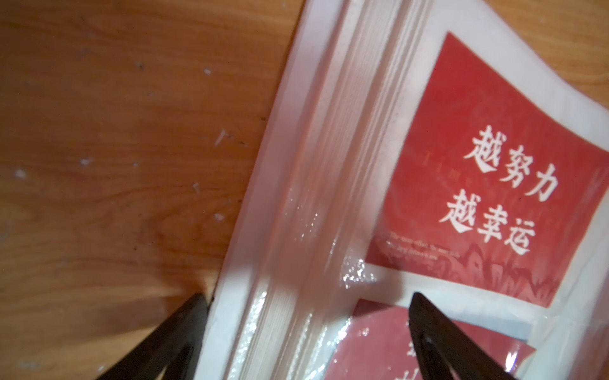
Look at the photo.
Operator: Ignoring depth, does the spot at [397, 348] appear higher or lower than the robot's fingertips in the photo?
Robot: Lower
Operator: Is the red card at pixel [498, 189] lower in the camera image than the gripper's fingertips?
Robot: No
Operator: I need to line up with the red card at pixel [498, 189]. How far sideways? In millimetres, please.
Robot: Right by 97 mm
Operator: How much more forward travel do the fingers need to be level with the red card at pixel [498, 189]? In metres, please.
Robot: 0.033 m
